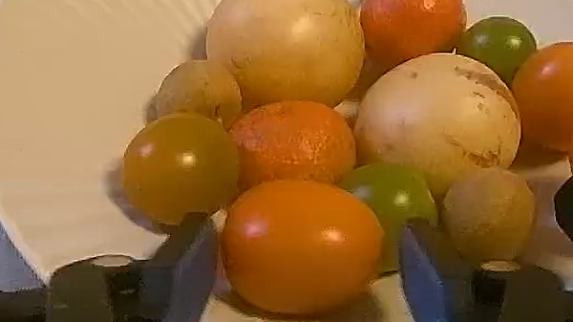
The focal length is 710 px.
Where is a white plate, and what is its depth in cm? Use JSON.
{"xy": [62, 9], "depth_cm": 21.4}
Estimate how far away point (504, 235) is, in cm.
17.4
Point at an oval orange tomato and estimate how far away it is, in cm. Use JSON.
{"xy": [303, 247], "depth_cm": 14.6}
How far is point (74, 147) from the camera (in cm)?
18.6
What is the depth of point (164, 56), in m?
0.233
